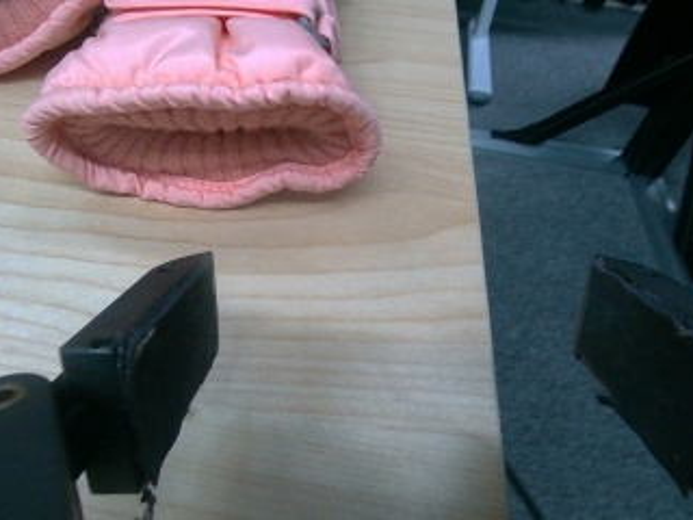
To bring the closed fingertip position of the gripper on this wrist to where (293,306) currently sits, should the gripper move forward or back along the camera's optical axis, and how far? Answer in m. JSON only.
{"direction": "forward", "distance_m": 0.024}

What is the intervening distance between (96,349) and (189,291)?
0.022 metres

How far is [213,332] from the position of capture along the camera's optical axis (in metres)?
0.095

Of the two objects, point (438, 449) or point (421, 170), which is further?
point (421, 170)

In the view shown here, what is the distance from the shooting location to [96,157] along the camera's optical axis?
0.486 feet

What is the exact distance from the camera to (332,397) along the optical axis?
0.120 m

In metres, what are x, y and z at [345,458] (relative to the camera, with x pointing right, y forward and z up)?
(0.000, 0.110, -0.047)

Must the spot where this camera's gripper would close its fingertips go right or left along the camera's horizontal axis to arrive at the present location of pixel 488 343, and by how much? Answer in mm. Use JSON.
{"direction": "right", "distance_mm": 31}

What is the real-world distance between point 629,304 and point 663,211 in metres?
1.271

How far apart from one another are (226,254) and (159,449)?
0.081 metres

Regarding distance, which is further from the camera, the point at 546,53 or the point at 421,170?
the point at 546,53

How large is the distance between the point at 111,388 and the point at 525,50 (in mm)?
1801

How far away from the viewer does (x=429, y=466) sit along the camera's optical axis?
0.365 ft

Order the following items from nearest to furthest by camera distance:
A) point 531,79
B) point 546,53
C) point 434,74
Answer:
point 434,74 → point 531,79 → point 546,53

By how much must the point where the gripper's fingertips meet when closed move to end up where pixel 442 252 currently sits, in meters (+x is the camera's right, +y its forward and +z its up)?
(0.022, 0.043, 0.009)

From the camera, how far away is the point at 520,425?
760 millimetres

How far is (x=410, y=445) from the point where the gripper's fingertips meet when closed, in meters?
0.039

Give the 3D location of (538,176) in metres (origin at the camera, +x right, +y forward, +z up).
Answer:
(0.473, 1.156, 0.206)

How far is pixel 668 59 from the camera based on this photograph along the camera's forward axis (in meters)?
1.039

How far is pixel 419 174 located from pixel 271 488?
0.396ft

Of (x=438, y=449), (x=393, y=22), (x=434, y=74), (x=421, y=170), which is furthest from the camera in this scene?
(x=393, y=22)

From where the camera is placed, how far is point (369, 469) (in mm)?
109

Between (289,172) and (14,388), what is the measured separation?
0.347ft

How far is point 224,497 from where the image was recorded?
10.3 centimetres

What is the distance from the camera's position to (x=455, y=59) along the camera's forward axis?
0.790ft

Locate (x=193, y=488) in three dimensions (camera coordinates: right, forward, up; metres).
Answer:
(-0.034, 0.103, -0.050)

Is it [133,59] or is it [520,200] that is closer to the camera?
[133,59]
